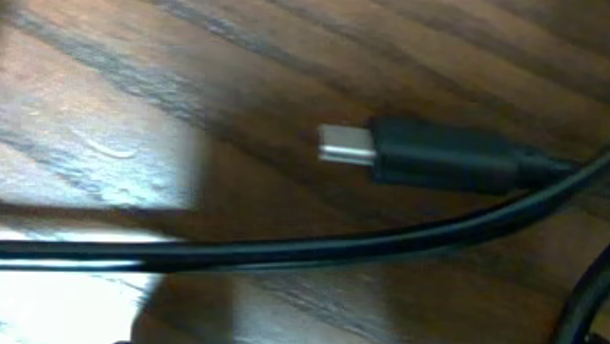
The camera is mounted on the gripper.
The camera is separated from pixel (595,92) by 8.6 cm.
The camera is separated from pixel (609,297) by 8.9 cm.
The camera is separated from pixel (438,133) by 8.6 cm.
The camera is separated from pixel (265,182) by 9.2 cm.
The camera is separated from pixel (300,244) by 9.1 cm.
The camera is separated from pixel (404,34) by 8.6 cm.
